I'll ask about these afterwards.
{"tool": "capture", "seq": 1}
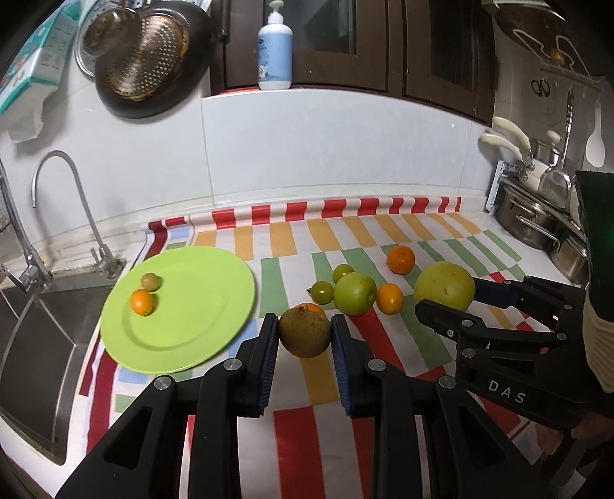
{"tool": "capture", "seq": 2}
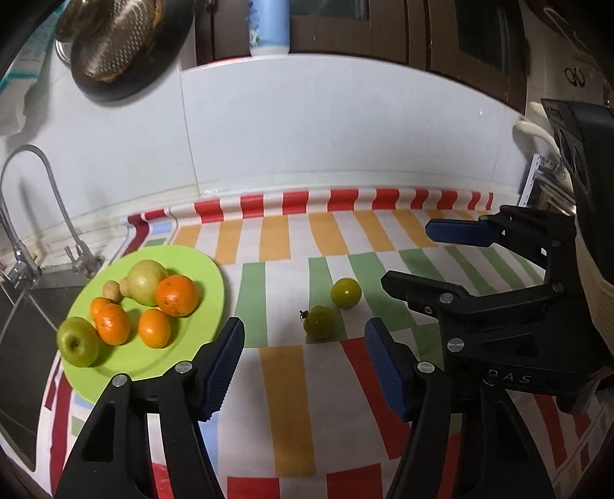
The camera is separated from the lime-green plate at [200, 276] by 0.240 m.
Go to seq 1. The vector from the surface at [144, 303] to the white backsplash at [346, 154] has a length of 0.415 m.
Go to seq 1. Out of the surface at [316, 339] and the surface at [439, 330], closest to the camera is the surface at [316, 339].
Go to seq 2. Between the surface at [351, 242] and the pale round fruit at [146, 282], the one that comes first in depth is the pale round fruit at [146, 282].
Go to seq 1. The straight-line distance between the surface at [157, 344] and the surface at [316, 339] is 0.212 m.
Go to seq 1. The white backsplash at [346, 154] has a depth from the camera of 0.413 m.
